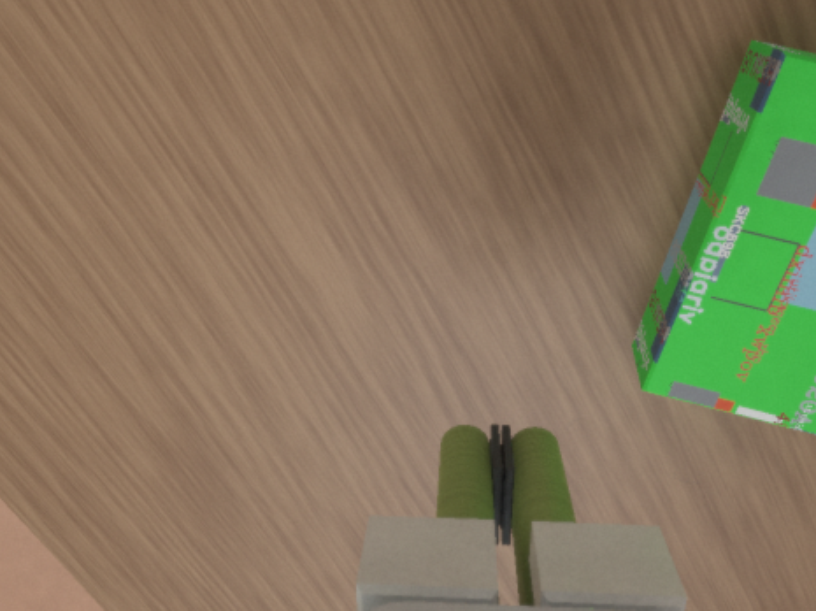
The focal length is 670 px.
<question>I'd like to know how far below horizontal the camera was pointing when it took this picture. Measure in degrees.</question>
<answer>60</answer>
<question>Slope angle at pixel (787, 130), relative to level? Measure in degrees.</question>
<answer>0</answer>
